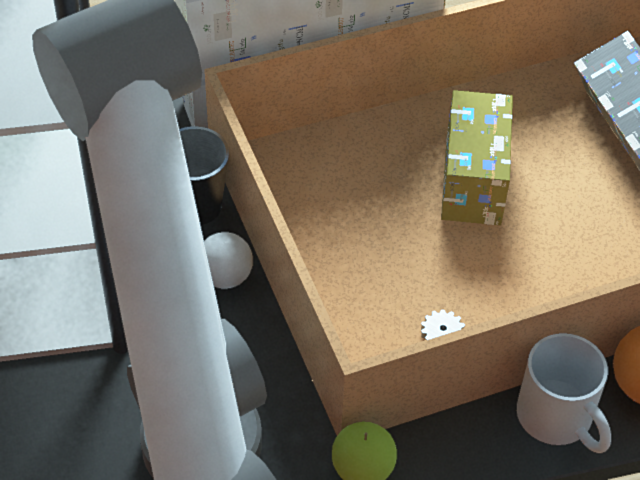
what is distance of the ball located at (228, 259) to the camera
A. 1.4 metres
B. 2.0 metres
A

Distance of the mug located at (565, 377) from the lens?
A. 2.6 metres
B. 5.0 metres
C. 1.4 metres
C

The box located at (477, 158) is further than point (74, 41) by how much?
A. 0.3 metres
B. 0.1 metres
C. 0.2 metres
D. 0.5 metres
D

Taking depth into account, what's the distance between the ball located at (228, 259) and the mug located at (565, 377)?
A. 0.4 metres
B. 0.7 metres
A

